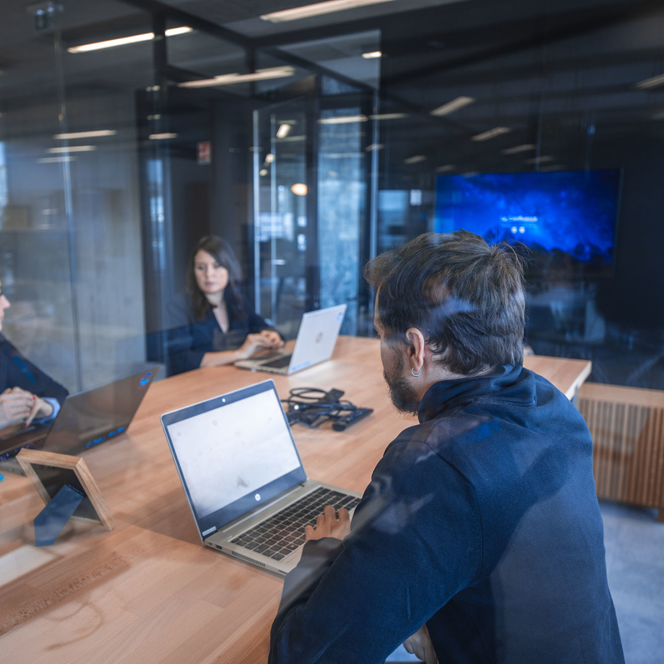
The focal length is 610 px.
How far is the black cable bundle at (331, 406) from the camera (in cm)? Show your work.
Opposite edges: (282, 400), (370, 413)
Physical size ~ 28.6 cm
Size in pixels = sqrt((370 - 282)**2 + (413 - 400)**2) = 89 px
Distance = focal length * physical size / size in pixels = 610 * 28.6 / 89 = 196.0 cm
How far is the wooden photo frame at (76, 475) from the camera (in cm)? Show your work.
Opposite edges: (19, 452), (112, 528)
Physical size ~ 24.3 cm
Size in pixels = sqrt((112 - 19)**2 + (528 - 452)**2) = 120 px
Distance = focal length * physical size / size in pixels = 610 * 24.3 / 120 = 123.5 cm
